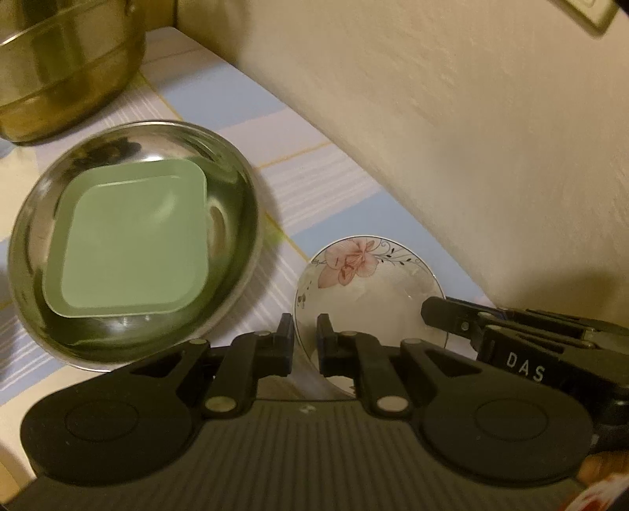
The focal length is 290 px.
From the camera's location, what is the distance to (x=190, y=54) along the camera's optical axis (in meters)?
0.36

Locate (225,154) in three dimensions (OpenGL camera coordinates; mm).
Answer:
(-65, 75, -219)

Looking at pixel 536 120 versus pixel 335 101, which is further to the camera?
pixel 335 101

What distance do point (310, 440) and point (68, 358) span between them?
0.16 meters

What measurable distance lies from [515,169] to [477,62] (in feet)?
0.29

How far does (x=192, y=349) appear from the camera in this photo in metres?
0.09

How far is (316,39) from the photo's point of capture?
0.25m

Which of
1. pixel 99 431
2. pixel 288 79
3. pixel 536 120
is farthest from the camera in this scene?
pixel 288 79

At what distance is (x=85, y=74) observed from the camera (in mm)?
203

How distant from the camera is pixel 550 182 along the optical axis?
16.3 centimetres

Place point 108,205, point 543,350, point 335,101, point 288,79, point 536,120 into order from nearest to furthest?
point 543,350
point 536,120
point 108,205
point 335,101
point 288,79

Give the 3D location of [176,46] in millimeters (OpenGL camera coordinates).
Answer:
(-217, 336, -366)

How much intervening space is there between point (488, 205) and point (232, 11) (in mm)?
411

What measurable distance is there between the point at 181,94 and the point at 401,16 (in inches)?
10.48

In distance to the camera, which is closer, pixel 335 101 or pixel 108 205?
pixel 108 205

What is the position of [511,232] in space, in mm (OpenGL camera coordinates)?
(180, 14, -212)

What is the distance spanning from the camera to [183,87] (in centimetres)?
31.1

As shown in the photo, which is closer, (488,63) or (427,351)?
(427,351)

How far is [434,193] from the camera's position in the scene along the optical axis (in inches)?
10.17

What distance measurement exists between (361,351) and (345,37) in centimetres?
27.7

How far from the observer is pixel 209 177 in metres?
0.22

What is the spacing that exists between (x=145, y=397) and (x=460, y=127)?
0.26 metres

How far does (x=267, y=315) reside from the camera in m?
0.20
